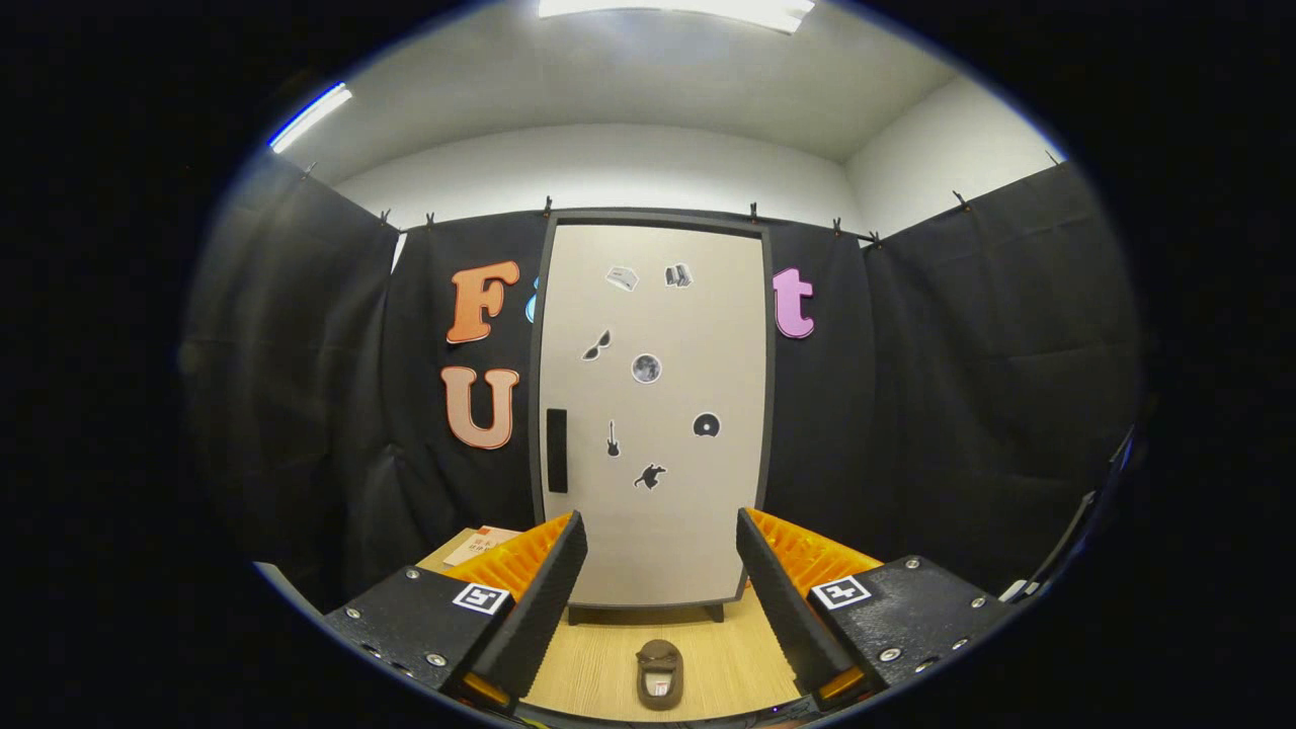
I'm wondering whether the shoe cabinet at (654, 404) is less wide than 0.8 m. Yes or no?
yes
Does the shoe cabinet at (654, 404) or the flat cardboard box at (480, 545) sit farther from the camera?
the flat cardboard box
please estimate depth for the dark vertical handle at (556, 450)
437 mm
